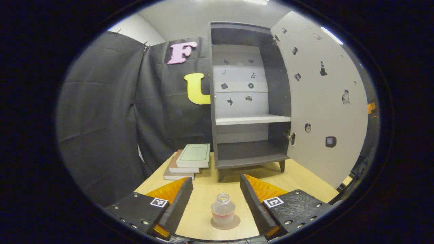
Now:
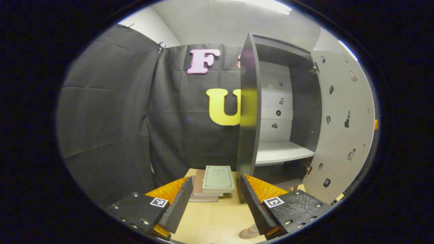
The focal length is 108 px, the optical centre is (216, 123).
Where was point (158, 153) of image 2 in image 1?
[144, 137]
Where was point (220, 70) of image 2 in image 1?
[197, 58]
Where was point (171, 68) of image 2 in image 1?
[154, 62]
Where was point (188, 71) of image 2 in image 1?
[169, 62]
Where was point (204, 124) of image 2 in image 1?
[183, 105]
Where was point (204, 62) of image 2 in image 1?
[183, 53]
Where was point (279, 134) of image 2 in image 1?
[255, 105]
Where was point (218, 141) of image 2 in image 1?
[197, 120]
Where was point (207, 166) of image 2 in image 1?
[187, 145]
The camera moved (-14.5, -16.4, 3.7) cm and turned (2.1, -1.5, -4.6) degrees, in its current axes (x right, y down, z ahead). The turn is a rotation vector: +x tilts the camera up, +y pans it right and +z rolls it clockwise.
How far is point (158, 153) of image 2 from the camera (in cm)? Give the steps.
Same point in image 1: (144, 137)
Lens distortion: too large to triangulate
Depth by eye ≈ 80.7 cm
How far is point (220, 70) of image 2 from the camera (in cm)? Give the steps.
Same point in image 1: (197, 58)
Lens distortion: too large to triangulate
Depth by eye ≈ 83.9 cm
